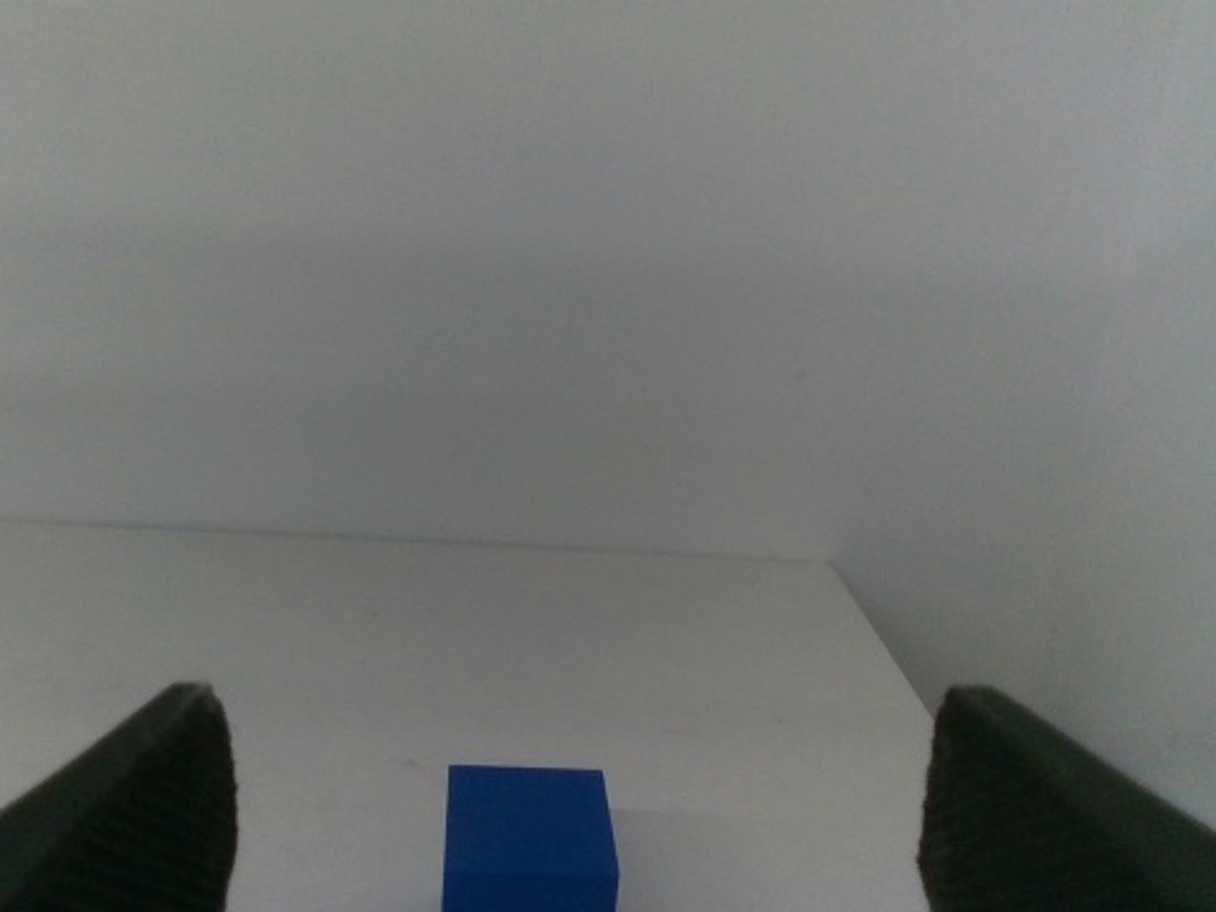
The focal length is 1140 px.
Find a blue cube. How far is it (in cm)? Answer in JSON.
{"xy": [528, 837], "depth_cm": 33.9}
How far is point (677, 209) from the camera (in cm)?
61.9
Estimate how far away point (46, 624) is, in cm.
54.1
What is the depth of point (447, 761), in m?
0.458
